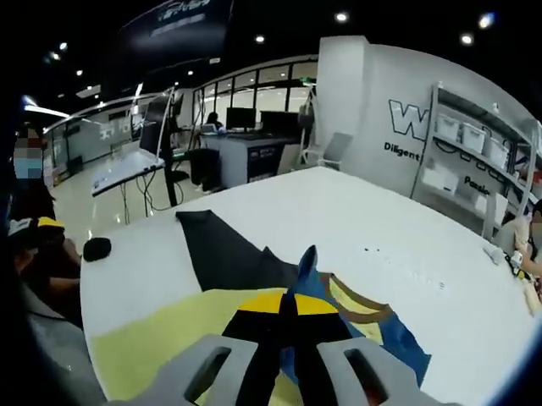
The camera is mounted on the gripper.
<question>Tell me how far into the scene the point at column 135, row 269 sits, measured from the camera. (Unit: centimeters)</question>
<answer>About 25.2cm</answer>
<question>camera to the point at column 299, row 214 distance pls
(Unit: centimeters)</question>
<answer>About 50.3cm</answer>
<question>Depth estimate for the point at column 371, row 138, please. (Unit: centimeters)</question>
<answer>About 212.0cm</answer>
